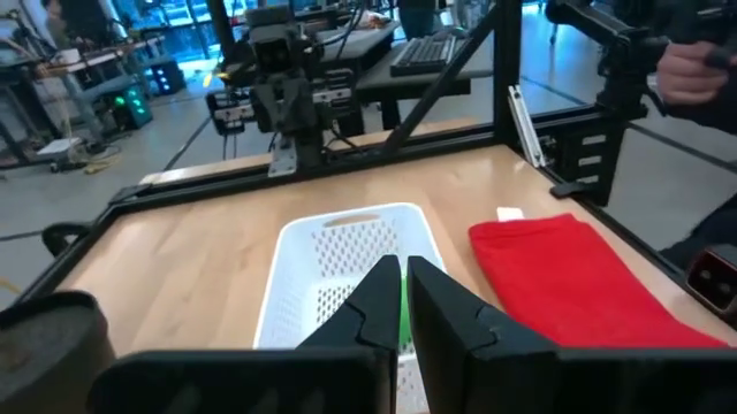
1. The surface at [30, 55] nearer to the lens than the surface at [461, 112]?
no
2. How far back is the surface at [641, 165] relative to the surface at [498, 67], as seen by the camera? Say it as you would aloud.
one hundred sixty-six centimetres
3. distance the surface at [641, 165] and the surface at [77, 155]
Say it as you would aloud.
four hundred seventy-one centimetres
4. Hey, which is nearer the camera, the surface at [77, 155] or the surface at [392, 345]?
the surface at [392, 345]
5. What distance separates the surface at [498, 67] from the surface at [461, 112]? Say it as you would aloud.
twenty-six centimetres
